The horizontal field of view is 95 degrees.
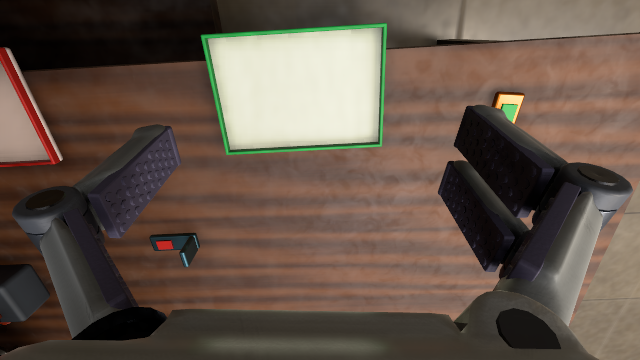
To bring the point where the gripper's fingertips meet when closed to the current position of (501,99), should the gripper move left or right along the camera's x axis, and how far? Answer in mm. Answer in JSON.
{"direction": "right", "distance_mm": 259}

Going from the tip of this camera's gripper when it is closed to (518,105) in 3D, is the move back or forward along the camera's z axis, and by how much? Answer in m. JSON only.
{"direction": "forward", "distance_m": 0.289}

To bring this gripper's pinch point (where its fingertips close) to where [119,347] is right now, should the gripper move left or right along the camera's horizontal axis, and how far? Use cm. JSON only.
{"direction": "left", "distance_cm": 2.3}

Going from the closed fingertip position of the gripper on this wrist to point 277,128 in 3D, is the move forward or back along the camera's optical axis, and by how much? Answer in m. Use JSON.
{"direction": "forward", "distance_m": 0.307}

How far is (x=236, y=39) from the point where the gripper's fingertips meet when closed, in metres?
0.324

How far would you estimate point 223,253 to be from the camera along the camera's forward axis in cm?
55.3

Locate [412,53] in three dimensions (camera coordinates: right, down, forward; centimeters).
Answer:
(12.6, -17.2, 39.8)

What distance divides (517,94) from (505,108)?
0.078 feet

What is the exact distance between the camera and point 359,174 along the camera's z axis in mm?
479

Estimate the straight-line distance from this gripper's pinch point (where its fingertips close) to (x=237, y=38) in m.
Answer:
0.323

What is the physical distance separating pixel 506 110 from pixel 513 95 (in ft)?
0.071

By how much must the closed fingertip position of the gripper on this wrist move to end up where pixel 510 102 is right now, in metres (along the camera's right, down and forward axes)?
(0.273, -0.096, 0.287)

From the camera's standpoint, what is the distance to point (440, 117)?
0.437 metres

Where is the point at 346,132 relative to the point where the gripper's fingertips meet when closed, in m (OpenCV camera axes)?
(0.042, -0.057, 0.310)

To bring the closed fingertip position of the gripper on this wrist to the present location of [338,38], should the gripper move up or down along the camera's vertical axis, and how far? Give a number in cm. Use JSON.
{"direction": "up", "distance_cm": 17.1}

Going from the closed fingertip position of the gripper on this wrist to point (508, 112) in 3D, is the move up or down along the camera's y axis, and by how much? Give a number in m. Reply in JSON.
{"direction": "up", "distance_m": 0.083}

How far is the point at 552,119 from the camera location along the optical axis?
0.439 metres

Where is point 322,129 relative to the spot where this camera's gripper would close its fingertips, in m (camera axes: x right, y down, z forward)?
(0.006, -0.061, 0.308)

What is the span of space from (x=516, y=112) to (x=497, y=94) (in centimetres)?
4.1

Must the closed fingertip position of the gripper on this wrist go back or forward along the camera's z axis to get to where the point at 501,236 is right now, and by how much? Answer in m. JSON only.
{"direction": "back", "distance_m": 0.034}
